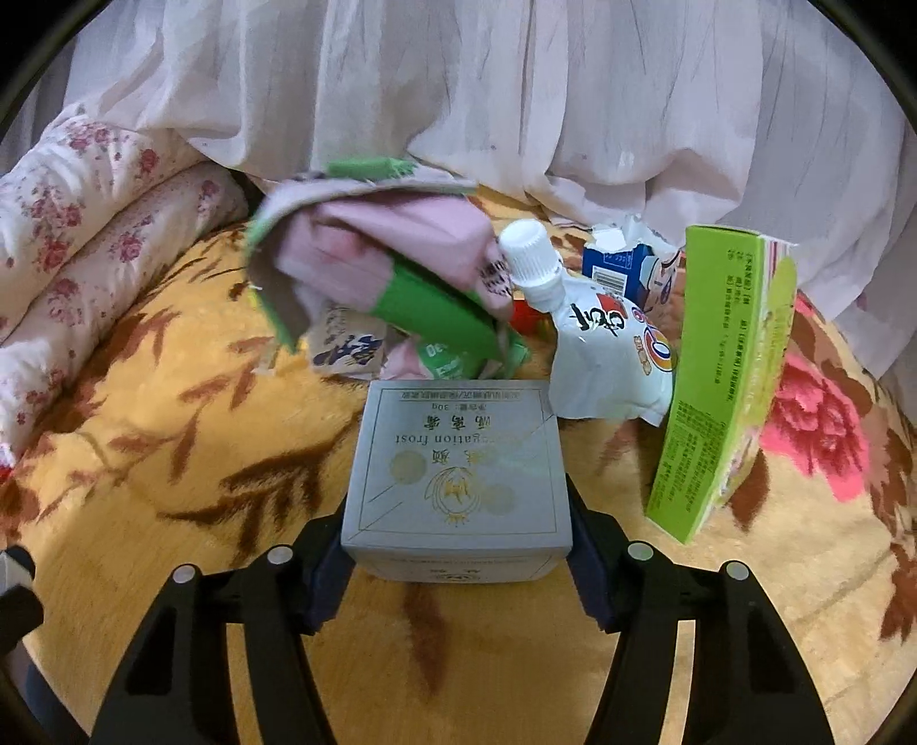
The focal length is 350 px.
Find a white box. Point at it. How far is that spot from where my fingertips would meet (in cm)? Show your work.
Where the fingertips would meet: at (465, 494), depth: about 12.9 cm
White box: at (457, 492), depth: about 9.4 cm
Ahead = object depth - fingertip depth = 9.4 - 12.9 = -3.5 cm
Right of the fingertips: about -0.2 cm
Down from the fingertips: about -1.0 cm
Straight-line distance = sqrt(ahead^2 + right^2 + down^2) = sqrt((-3.5)^2 + (-0.2)^2 + (-1.0)^2) = 3.6 cm
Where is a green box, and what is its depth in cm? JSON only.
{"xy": [740, 288], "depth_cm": 8.4}
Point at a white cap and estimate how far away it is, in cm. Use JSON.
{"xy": [536, 270], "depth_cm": 9.3}
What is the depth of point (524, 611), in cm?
12.3
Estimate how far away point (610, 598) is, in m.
0.063
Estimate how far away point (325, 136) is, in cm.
33.7
